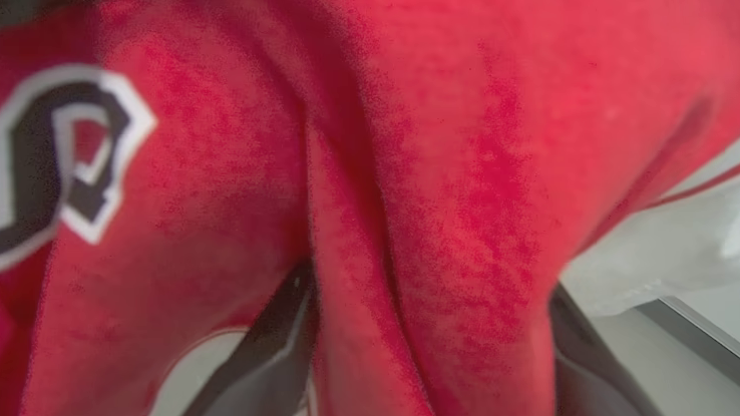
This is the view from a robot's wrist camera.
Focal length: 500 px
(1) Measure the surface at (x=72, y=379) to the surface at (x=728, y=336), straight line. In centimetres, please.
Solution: My estimate is 69.6 centimetres.
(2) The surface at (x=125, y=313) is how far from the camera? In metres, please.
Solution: 0.090 metres or so.
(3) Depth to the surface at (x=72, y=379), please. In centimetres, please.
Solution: Somewhere near 8.9 centimetres.
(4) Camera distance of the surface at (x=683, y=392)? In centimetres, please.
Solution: Close to 60.8 centimetres.
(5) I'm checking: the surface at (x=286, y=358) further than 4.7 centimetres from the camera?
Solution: Yes.
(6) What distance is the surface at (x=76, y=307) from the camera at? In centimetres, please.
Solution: Depth: 8.7 centimetres.
